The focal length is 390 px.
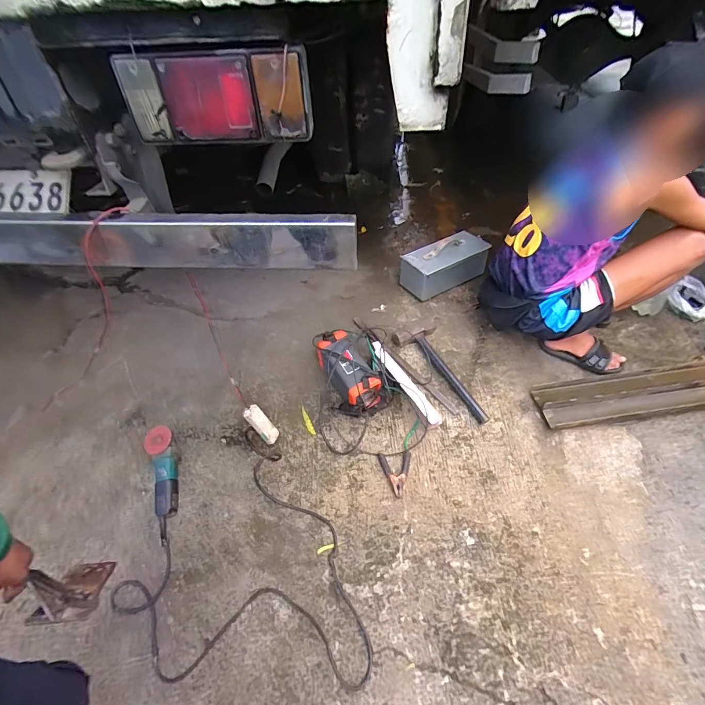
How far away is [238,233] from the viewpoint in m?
0.787

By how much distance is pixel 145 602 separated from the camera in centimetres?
112.4

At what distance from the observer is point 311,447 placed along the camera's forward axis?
1312mm

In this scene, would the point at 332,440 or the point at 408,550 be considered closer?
the point at 408,550

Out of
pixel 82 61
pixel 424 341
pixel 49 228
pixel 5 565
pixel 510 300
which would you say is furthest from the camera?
pixel 424 341

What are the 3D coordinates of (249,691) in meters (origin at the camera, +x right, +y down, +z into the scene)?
(-0.259, 0.854, 0.989)

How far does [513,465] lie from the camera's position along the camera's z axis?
1.250 m

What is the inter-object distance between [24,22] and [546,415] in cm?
156.1

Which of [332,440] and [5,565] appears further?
[332,440]

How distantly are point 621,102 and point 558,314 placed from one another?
62.7 cm

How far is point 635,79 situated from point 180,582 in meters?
1.922

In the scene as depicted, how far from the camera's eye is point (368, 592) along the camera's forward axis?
1.070 m

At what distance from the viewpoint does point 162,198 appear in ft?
3.269

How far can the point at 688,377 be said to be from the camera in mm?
1397

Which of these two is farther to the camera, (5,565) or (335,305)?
(335,305)

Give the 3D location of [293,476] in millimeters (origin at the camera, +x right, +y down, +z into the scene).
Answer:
(-189, 400, 1265)

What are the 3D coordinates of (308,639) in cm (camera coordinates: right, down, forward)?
(-11.6, 75.4, 102.9)

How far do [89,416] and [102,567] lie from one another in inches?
36.04

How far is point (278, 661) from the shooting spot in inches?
39.88

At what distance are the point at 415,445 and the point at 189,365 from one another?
93.1cm

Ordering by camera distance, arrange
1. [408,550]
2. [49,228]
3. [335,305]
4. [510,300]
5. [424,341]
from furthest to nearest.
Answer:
[335,305]
[424,341]
[510,300]
[408,550]
[49,228]

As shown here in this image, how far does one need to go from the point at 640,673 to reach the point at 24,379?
2331 millimetres

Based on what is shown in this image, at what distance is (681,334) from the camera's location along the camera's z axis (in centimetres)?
156.6
